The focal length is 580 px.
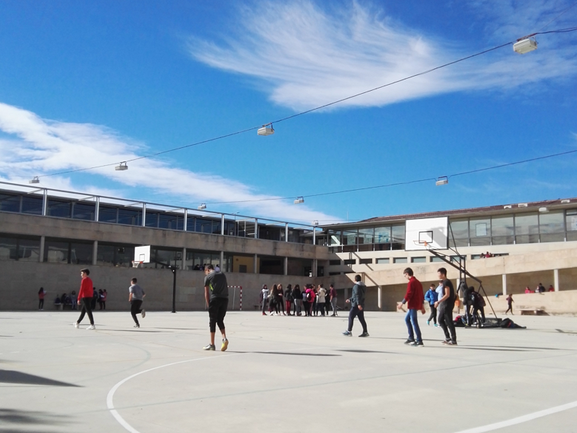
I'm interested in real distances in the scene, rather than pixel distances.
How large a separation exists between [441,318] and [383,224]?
42245mm

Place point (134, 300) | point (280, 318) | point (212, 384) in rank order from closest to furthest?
point (212, 384) → point (134, 300) → point (280, 318)

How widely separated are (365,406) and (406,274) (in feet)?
27.0

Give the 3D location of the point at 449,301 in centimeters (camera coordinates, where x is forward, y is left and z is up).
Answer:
(1357, -375, -198)

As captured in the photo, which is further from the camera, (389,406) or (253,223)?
(253,223)

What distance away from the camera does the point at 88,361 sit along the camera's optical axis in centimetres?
967

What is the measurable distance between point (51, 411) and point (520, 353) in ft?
30.9

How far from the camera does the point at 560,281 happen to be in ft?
140

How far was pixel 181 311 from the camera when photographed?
40125 mm

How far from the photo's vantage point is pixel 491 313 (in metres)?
40.9

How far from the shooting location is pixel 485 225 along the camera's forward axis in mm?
49991

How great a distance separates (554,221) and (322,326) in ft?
106

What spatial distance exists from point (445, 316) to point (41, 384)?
934cm

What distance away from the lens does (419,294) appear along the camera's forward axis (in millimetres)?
13635

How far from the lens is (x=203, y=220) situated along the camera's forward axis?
4828cm

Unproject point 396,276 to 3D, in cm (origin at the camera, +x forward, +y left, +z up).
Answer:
(4952, -917, -510)

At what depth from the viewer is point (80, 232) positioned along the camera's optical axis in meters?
40.5

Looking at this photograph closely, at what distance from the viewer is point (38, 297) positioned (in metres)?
37.9

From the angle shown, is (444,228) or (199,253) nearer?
(444,228)

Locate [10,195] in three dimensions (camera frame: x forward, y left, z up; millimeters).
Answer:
(38234, 18170, 1370)

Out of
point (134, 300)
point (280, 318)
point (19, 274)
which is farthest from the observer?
point (19, 274)

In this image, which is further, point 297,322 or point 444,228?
point 444,228

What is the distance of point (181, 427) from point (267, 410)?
3.49 ft
